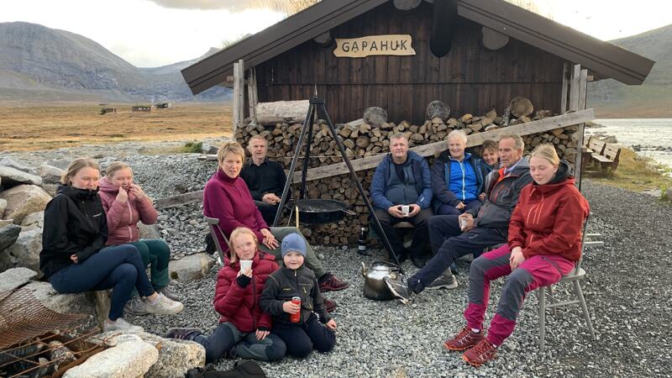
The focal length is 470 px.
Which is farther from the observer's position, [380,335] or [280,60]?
[280,60]

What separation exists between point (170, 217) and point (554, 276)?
584 centimetres

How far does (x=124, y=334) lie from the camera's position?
3.31 m

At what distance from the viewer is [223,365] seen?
3668 mm

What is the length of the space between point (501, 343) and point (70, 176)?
3.81 meters

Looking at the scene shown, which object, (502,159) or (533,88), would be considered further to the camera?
(533,88)

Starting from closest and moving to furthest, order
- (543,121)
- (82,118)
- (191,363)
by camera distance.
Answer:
(191,363)
(543,121)
(82,118)

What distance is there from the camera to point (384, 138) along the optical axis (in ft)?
22.9

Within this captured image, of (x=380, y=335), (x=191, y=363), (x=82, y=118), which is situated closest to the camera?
(x=191, y=363)

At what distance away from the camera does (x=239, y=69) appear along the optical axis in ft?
22.8

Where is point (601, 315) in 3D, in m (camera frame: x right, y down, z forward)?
(2.64, 1.26, 4.67)

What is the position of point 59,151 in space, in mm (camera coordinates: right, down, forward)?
(-11460, -1548, 19422)

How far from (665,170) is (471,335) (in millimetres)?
18443

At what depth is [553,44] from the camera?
6383mm

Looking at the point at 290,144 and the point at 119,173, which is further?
the point at 290,144

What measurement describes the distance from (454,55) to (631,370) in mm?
4847

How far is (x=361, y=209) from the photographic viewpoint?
7.01 metres

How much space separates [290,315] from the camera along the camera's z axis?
3.79 meters

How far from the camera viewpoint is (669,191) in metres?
10.8

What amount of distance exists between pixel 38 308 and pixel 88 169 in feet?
3.78

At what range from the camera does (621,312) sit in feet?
15.5

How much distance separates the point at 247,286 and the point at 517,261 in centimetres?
226

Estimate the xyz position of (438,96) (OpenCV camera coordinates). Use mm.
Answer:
(1584, -1428, 7219)
